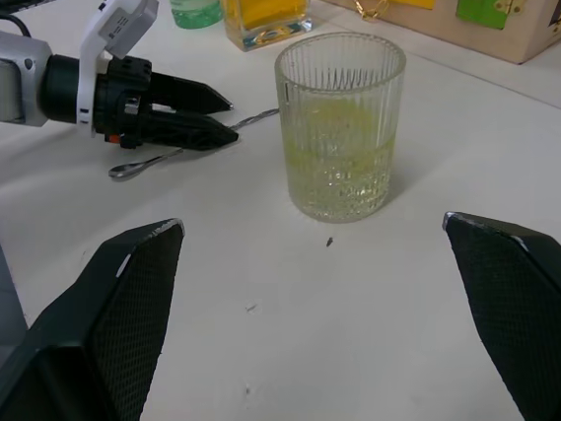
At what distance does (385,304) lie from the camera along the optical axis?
0.675 feet

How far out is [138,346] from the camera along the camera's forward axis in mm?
72

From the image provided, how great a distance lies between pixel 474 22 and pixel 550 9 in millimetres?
60

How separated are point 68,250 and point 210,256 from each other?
0.096 m

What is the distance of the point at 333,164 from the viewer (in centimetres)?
21.7

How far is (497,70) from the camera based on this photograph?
1.163 ft

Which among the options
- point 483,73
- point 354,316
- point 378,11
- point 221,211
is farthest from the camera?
point 378,11

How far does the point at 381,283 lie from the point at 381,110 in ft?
0.306

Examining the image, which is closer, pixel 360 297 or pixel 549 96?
pixel 360 297

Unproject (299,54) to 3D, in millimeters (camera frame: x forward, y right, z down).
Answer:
(227, 11, -92)

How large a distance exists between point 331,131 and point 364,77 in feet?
0.174

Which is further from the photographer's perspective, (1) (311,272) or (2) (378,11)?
(2) (378,11)

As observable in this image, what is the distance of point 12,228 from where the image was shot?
0.268 metres

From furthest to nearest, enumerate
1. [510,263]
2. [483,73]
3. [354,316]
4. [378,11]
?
[378,11] → [483,73] → [354,316] → [510,263]

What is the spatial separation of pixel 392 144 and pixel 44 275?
8.97 inches

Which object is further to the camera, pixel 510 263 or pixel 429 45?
pixel 429 45

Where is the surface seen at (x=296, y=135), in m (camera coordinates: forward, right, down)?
(0.212, 0.009, -0.041)

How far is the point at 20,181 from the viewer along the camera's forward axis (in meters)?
0.304

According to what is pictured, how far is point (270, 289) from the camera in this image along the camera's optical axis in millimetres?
218

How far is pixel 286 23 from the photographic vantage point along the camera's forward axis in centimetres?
43.6

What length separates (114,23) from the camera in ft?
0.831

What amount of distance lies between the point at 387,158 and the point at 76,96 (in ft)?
0.733

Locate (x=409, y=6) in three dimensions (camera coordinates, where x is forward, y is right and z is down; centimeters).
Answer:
(40.9, 13.9, -22.0)
